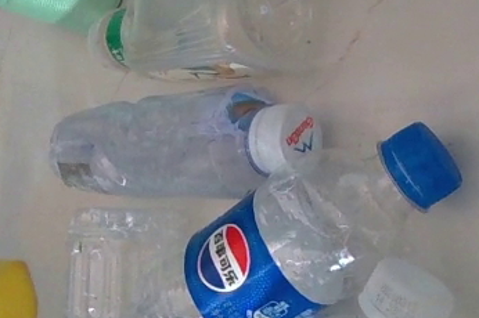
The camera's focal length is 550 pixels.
How much do the fingers need to go left or right to get in line with the white cap located at 406,303?
(A) 1.4 inches to the right
(B) 1.4 inches to the left
(A)
How far is it from the fingertips to the blue cap located at 418,163?
(A) 4.5 inches
(B) 2.9 inches
(A)
How much do I need to move up or down, in my own frame, to center the gripper on the white cap located at 406,303?
(A) 2.8 inches down
(B) 2.8 inches up
(A)
Would a 6 inches advance of the TCP along its approach vector fall short of the white cap located at 406,303?
(A) No
(B) Yes
(A)
